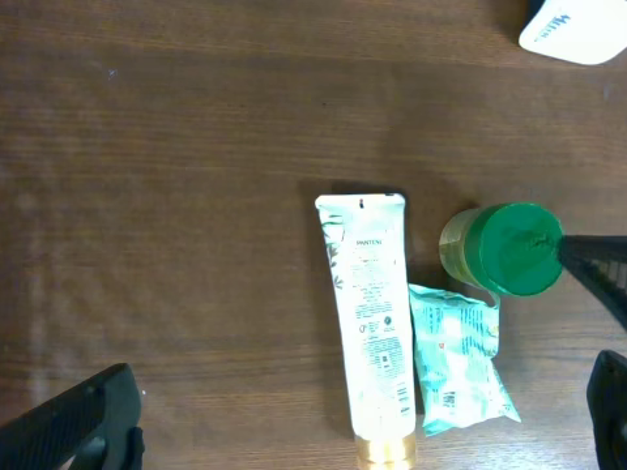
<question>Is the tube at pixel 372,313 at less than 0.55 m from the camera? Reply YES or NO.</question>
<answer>YES</answer>
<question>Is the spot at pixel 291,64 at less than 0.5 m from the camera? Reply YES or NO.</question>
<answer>YES</answer>
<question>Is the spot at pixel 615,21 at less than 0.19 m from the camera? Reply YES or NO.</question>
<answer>NO</answer>
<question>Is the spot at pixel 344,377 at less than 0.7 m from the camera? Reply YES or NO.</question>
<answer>YES</answer>
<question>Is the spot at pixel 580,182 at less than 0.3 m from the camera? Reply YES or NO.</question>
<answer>NO</answer>
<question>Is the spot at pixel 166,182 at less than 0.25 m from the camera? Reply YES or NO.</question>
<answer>NO</answer>
